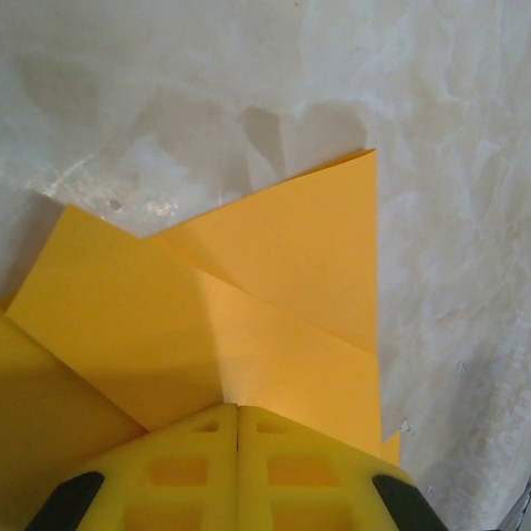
the thin orange-yellow paper sheet at (164, 336) fingertip range: 32mm
